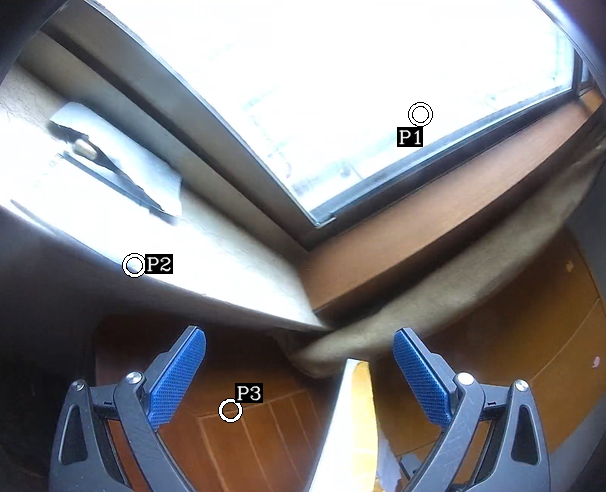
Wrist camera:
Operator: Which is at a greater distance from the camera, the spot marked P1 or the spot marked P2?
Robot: That would be the spot marked P1.
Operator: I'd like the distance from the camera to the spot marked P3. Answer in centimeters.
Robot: Somewhere near 24.3 cm.
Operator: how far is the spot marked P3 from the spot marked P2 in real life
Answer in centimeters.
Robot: Somewhere around 22.1 cm.
